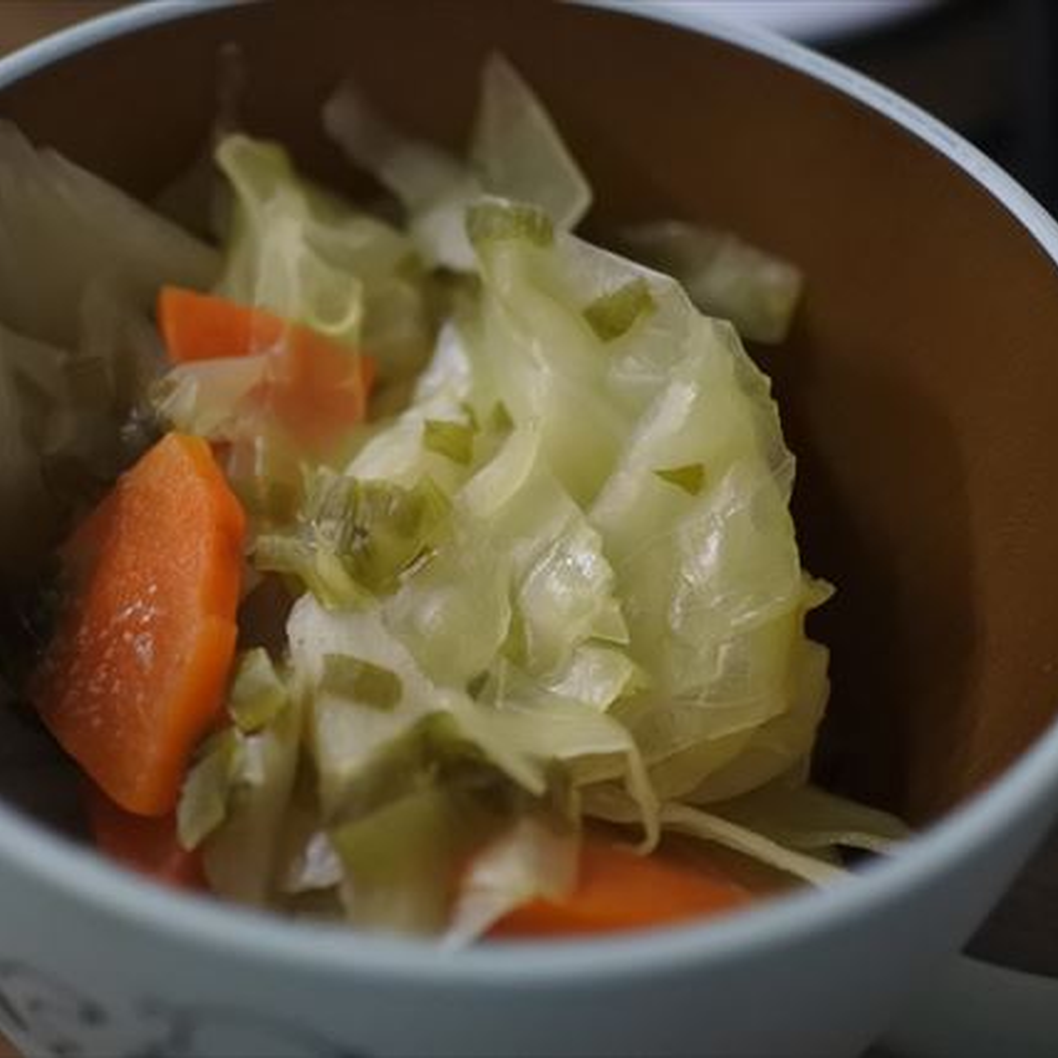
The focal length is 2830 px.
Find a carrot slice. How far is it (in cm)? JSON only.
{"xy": [147, 628], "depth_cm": 20.1}
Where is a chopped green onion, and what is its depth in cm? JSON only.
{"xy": [355, 536], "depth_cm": 20.4}
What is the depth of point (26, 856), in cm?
16.4
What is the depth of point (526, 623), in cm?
20.4
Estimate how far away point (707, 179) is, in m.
0.230
